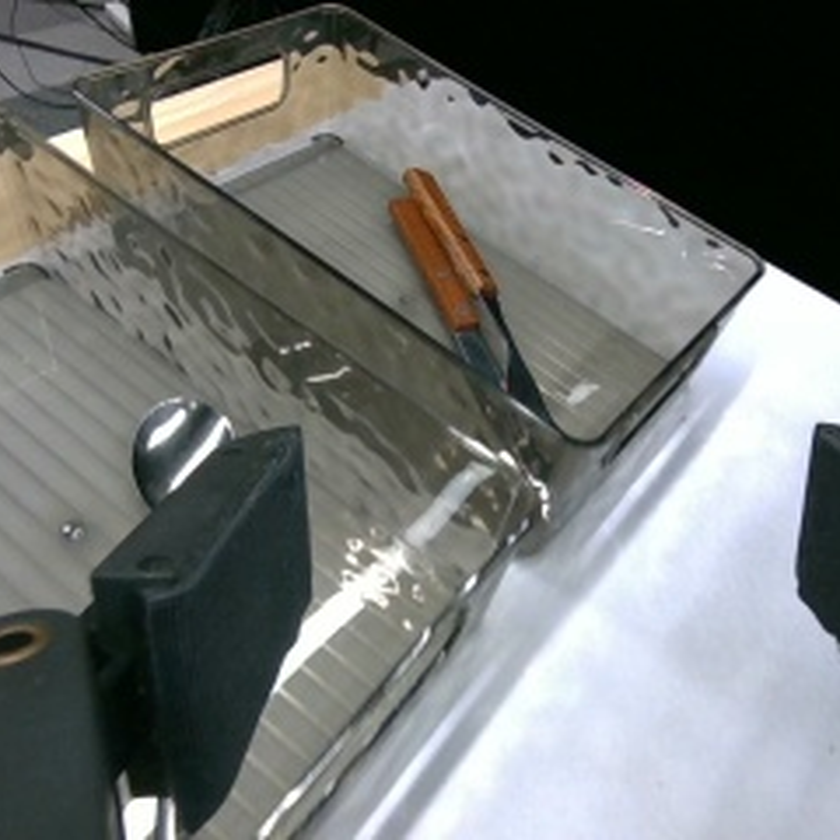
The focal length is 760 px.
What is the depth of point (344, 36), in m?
0.404
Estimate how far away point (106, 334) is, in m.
0.324
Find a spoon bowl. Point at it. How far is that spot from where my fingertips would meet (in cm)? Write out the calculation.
Where the fingertips would meet: at (561, 470), depth ≈ 11.4 cm
Spoon bowl: at (180, 449), depth ≈ 27.3 cm
Forward = object depth - fingertip depth = 27.3 - 11.4 = 15.9 cm
Right of the fingertips ≈ -12.3 cm
Down from the fingertips ≈ 0.3 cm
Distance = √(forward² + right² + down²) = √(15.9² + (-12.3)² + 0.3²) = 20.1 cm
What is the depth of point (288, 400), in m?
0.285
